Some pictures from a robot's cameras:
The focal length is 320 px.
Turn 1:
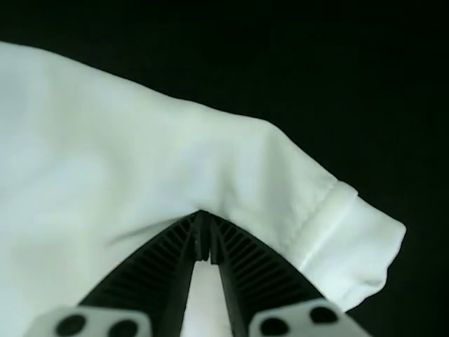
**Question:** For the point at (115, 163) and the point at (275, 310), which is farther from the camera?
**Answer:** the point at (115, 163)

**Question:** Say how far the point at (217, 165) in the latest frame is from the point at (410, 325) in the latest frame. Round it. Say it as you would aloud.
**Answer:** thirteen centimetres

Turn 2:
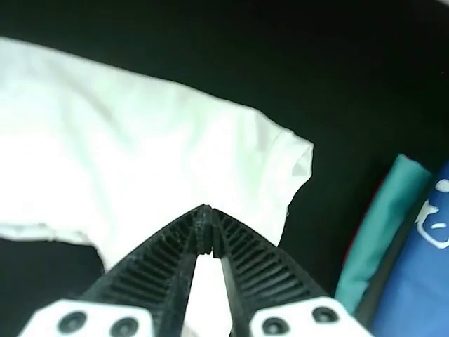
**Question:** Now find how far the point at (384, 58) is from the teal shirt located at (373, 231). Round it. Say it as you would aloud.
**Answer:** seventeen centimetres

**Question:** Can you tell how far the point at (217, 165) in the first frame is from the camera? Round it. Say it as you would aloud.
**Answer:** fourteen centimetres

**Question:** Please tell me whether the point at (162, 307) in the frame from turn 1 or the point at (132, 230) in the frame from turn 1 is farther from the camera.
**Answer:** the point at (132, 230) in the frame from turn 1

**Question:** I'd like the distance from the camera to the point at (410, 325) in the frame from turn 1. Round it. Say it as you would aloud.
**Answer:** sixteen centimetres

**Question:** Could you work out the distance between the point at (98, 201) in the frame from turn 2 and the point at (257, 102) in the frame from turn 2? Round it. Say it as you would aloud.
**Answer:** sixteen centimetres

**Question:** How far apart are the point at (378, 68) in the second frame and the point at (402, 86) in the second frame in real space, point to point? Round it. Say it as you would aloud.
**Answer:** three centimetres

